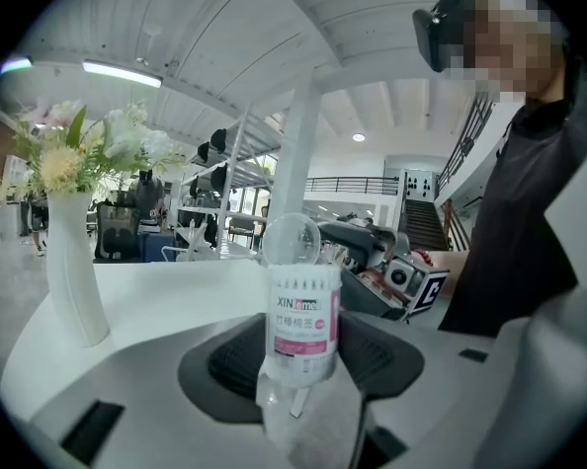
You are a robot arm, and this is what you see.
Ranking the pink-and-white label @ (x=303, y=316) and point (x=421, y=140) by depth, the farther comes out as point (x=421, y=140).
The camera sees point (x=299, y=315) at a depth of 7.3 centimetres.
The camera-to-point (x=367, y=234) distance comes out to 16.3 centimetres.
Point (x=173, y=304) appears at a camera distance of 28.9 centimetres.
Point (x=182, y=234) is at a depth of 190.9 centimetres.
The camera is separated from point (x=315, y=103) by 133.1 centimetres.
